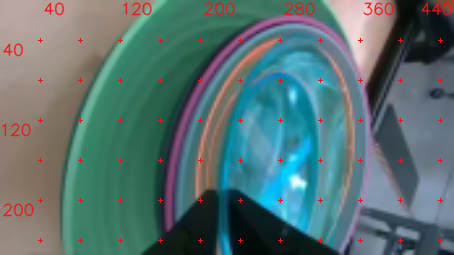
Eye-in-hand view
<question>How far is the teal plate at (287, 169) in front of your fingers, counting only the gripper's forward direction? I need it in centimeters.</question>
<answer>Roughly 5.7 cm.</answer>
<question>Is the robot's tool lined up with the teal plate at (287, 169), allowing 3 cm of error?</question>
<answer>No.</answer>
